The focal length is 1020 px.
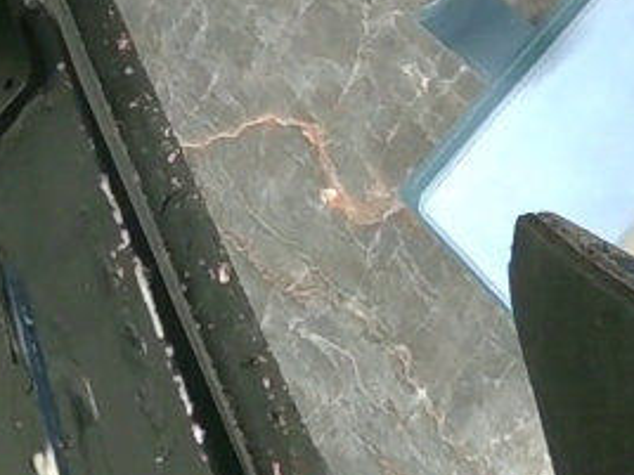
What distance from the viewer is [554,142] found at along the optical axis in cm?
27.4

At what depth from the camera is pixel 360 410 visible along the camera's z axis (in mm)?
301

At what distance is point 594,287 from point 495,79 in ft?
0.60

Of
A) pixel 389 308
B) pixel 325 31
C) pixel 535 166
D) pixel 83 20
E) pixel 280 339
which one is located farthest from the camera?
pixel 83 20

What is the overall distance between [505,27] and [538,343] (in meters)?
0.17

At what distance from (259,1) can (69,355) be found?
150mm

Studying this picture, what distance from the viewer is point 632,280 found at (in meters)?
0.12

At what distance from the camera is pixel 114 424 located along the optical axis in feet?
1.18

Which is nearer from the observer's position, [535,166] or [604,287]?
[604,287]

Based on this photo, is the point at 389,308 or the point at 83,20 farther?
the point at 83,20

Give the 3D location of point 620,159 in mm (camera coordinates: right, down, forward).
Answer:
(75, -20, 261)

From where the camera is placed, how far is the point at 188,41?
0.39m

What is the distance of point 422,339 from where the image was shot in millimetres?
295

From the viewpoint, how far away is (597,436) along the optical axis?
0.12m

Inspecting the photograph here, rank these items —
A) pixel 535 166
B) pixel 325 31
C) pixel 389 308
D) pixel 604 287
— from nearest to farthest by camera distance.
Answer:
pixel 604 287 → pixel 535 166 → pixel 389 308 → pixel 325 31

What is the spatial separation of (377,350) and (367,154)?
6.2 centimetres

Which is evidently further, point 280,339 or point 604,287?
point 280,339

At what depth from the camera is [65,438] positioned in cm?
37.0

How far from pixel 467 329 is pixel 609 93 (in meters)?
0.07

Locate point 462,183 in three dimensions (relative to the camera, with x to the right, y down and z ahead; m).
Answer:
(0.040, -0.016, 0.287)

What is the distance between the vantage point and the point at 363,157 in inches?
12.83

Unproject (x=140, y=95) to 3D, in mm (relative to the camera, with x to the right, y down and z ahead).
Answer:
(-72, -58, 411)

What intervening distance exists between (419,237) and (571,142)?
0.06 meters
